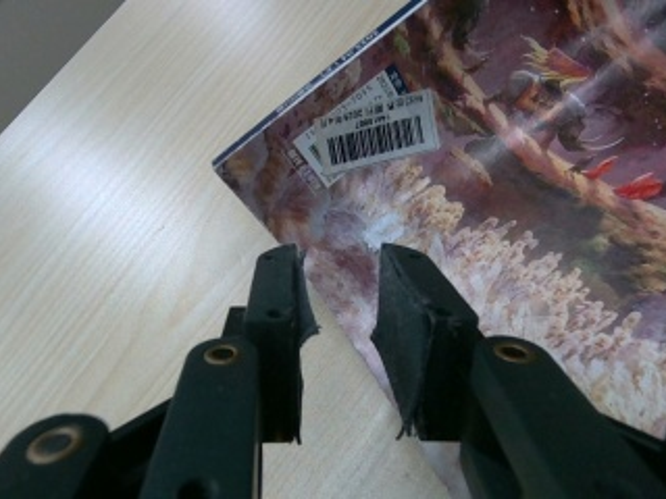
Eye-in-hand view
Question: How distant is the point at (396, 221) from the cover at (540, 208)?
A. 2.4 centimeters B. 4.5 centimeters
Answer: B

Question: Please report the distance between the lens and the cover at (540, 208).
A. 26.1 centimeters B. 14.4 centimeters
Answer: B

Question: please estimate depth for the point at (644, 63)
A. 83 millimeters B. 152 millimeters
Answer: B

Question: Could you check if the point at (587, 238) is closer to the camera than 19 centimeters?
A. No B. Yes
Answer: B

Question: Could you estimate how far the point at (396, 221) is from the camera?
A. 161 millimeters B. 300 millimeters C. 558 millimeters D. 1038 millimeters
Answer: A

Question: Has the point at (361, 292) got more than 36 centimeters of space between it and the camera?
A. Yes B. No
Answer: B

